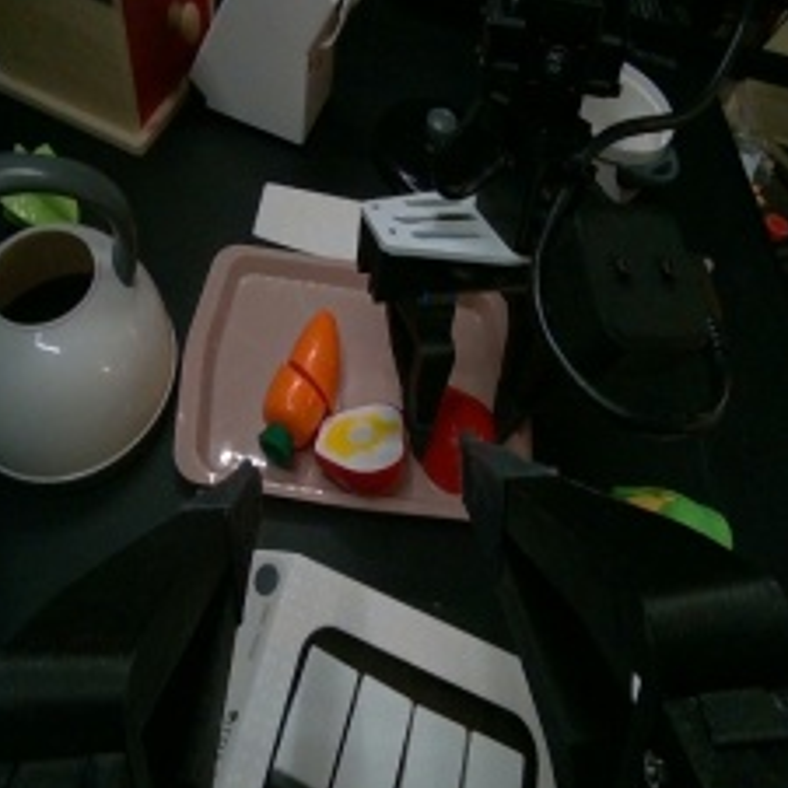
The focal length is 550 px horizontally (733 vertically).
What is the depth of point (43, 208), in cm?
36.8
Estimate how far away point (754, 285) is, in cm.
45.2
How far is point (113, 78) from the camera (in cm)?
40.6
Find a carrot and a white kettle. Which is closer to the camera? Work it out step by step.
Carrot: at (309, 365), depth ≈ 31.8 cm
White kettle: at (50, 351), depth ≈ 26.8 cm
Compare the depths: 26.8 < 31.8
Answer: white kettle
